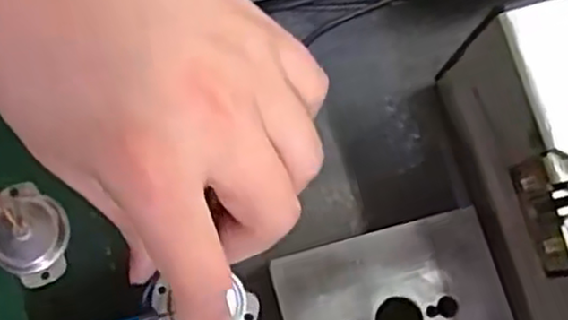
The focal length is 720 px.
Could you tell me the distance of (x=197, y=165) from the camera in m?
0.194

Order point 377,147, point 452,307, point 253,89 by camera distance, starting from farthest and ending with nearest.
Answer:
1. point 377,147
2. point 452,307
3. point 253,89

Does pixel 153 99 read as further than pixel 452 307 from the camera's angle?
No

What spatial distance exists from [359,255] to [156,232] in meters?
0.096

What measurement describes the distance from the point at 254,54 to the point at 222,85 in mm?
18

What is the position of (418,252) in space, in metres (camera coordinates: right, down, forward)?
(0.050, 0.034, 0.270)

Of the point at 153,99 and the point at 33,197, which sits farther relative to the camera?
the point at 33,197

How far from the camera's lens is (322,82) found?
0.750ft

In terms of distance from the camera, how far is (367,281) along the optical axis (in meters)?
0.266

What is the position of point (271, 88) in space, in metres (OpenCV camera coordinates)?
(-0.004, -0.021, 0.212)

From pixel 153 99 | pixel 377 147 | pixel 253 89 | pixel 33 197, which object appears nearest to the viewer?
pixel 153 99

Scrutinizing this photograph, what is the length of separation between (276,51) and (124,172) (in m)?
0.060

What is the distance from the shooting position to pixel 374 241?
0.883 ft

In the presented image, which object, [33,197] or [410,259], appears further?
[410,259]

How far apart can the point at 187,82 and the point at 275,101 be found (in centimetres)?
3.3

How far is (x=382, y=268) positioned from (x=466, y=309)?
33 mm

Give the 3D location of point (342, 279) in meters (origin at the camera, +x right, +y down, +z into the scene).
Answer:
(0.021, 0.044, 0.266)

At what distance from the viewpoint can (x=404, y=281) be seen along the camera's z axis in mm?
268

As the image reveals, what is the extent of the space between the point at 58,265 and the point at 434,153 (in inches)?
6.23

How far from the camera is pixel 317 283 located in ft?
0.869

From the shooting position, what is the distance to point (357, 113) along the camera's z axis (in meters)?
0.306

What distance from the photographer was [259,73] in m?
0.208

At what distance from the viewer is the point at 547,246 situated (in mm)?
234
